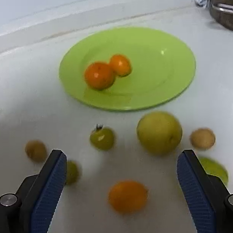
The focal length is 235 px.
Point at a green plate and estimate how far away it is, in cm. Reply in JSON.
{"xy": [168, 91], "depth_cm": 32.4}
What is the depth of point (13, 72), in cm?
41.9
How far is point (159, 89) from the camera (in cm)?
33.4
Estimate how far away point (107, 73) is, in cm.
33.5
